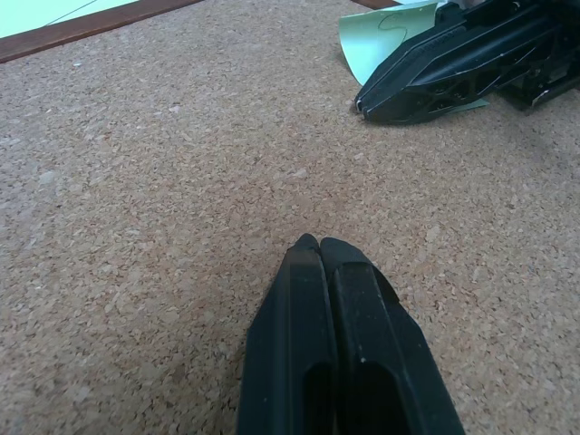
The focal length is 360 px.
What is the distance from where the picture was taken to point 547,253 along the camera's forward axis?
115 mm

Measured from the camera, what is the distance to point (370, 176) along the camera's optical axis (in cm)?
13.0

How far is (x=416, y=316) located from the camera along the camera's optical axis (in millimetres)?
97

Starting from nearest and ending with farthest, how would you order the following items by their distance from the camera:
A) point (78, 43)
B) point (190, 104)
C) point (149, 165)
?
point (149, 165)
point (190, 104)
point (78, 43)

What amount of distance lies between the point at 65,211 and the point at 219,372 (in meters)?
0.071

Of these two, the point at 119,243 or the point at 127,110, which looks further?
the point at 127,110

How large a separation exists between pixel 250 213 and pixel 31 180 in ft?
0.243

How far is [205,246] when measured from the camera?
0.349ft

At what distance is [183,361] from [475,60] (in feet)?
0.472

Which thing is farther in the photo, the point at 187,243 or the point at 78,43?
the point at 78,43

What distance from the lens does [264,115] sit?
14.8cm

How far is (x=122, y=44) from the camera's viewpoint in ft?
0.579

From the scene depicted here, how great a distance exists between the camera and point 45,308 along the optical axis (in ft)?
0.298

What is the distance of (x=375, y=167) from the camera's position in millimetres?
134

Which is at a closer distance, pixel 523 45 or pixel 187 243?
pixel 187 243

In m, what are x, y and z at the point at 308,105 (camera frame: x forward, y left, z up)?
(0.155, -0.008, 0.050)

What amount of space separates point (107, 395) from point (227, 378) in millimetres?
27

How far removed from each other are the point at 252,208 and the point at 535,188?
10.6 centimetres

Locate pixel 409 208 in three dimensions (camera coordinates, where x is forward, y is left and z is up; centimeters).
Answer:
(12.2, -4.0, 0.4)

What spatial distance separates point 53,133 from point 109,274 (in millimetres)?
70

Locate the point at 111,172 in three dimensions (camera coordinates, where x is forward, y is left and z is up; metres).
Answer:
(0.122, 0.062, 0.016)

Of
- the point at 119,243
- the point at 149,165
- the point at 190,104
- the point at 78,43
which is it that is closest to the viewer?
the point at 119,243

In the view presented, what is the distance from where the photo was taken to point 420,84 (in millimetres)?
136
